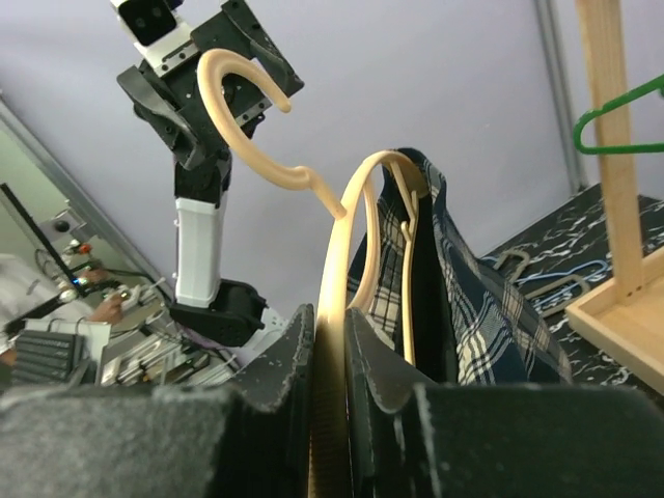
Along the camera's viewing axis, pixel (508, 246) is 40 inches out.
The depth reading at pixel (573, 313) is 28 inches.
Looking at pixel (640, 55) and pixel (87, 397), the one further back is pixel (640, 55).
